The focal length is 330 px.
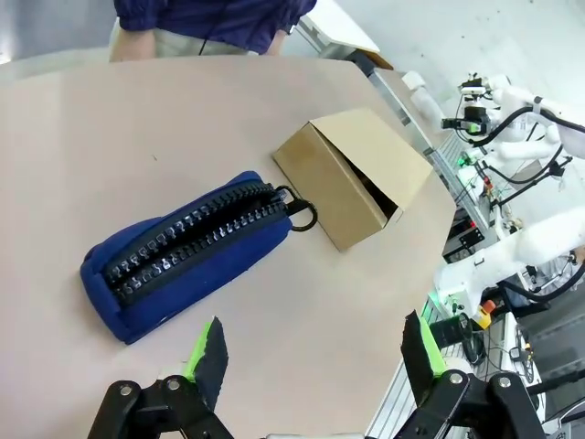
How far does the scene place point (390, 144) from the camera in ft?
1.869

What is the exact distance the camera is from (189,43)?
0.550m

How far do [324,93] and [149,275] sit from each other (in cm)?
64.1

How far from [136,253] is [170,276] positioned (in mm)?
30

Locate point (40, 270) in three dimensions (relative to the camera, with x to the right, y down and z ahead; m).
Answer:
(-0.218, 0.040, 0.227)

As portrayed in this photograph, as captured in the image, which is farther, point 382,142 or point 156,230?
point 382,142

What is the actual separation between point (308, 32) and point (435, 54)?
7.187 ft

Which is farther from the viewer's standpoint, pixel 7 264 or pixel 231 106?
pixel 231 106

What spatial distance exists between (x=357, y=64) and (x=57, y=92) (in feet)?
10.074

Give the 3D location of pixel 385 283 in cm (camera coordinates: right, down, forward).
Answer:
(15.8, 10.0, 54.5)

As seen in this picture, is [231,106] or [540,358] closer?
[231,106]

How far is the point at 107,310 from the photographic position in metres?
0.210

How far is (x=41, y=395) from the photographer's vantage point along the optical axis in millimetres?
182

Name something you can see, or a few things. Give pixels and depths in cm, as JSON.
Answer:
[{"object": "box", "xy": [352, 173], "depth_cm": 44.9}, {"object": "navy pouch", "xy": [186, 251], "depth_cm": 24.2}]

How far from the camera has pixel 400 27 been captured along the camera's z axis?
108.25 inches

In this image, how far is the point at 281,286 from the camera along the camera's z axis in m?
0.398

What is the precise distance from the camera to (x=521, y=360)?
895 mm

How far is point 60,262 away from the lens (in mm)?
243
